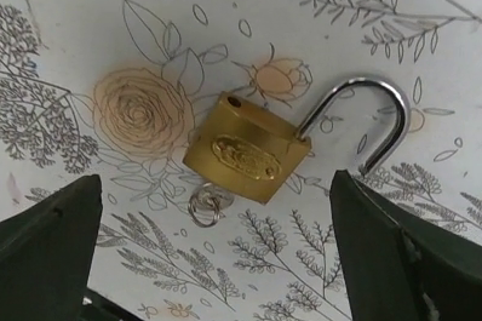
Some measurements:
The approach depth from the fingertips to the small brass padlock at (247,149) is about 0.02 m.
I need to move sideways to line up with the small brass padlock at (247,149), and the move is 0.01 m right.
